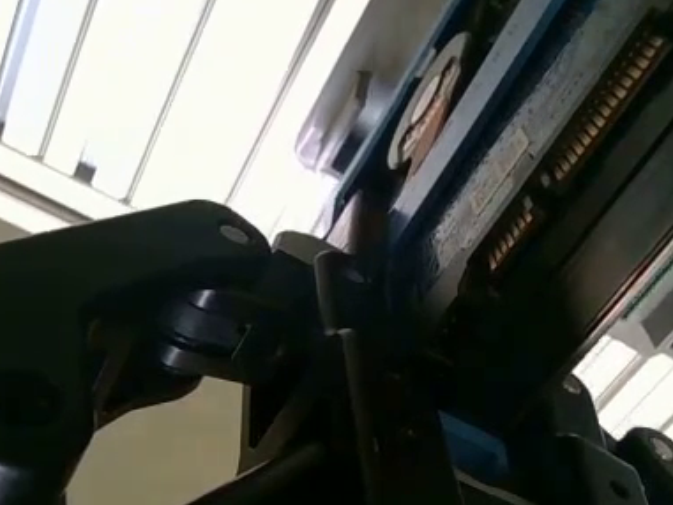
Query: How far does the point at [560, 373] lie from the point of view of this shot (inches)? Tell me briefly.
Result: Looks like 4 in.
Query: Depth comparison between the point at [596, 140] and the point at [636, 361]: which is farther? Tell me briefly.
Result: Looks like the point at [636, 361].
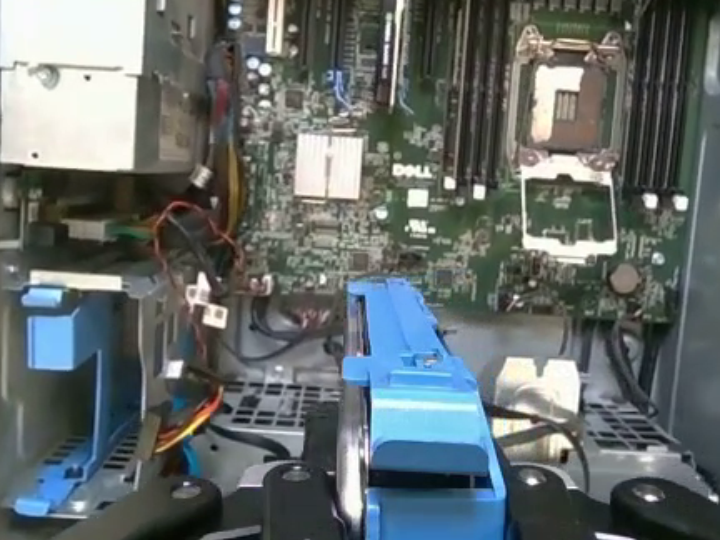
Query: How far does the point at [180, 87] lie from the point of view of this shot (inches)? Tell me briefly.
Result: Looks like 14 in.
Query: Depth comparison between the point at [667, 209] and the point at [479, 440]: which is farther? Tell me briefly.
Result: Looks like the point at [667, 209].
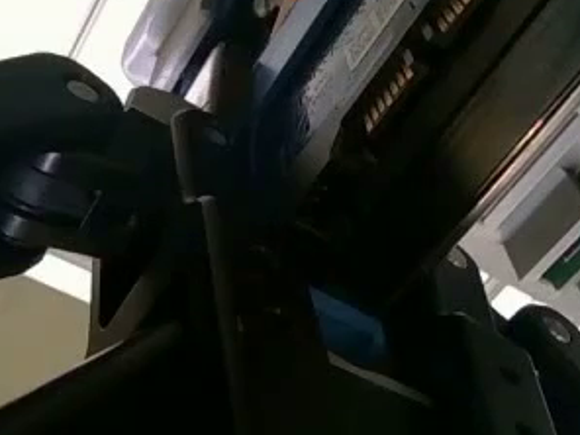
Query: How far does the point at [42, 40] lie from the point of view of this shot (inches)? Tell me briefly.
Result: Looks like 9 in.
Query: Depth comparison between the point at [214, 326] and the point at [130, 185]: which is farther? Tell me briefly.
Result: Looks like the point at [130, 185].
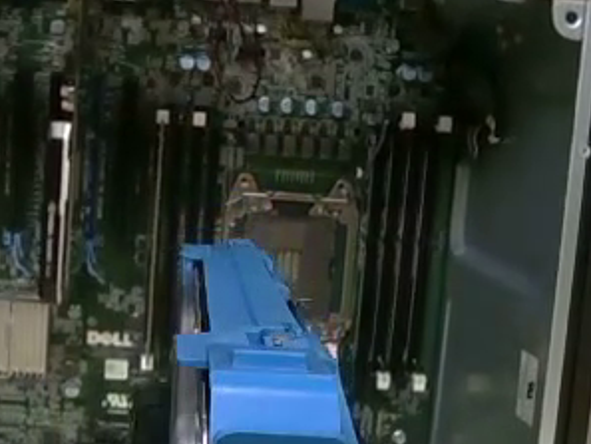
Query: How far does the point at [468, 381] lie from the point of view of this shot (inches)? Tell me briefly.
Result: Looks like 17 in.
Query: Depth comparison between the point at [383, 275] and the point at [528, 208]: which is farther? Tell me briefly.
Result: Looks like the point at [383, 275].
